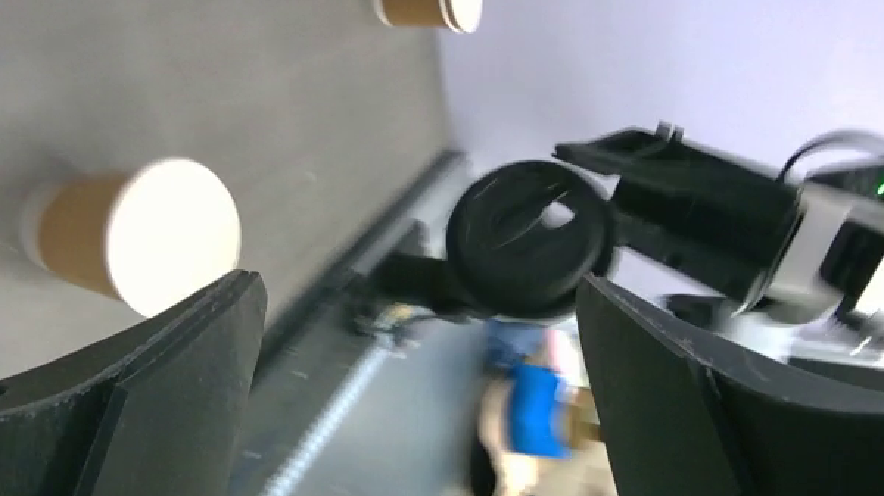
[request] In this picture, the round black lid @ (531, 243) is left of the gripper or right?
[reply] right
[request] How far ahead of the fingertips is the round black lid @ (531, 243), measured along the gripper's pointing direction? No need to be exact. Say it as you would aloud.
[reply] ninety-seven millimetres
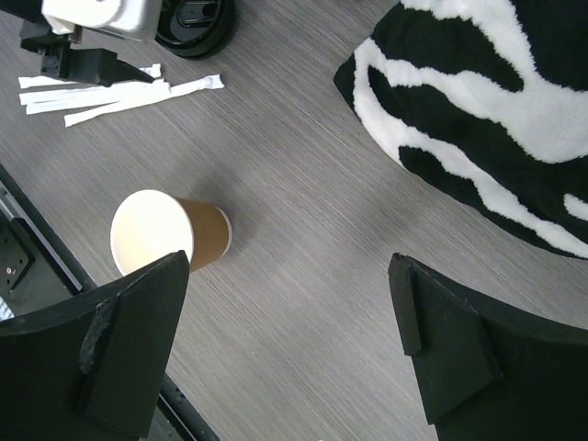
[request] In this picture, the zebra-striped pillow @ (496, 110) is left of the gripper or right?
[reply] right
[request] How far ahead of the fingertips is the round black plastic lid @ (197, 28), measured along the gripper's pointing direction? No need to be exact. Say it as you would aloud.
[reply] three hundred six millimetres
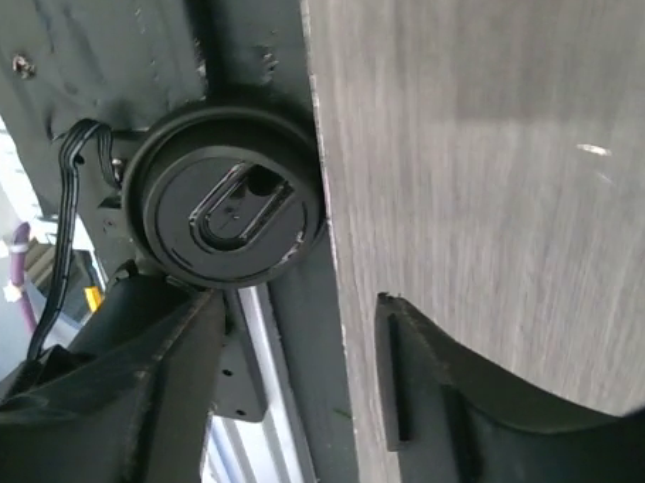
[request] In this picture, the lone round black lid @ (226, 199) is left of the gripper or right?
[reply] left
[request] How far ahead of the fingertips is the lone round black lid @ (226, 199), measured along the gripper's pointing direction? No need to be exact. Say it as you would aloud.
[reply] seventy-five millimetres
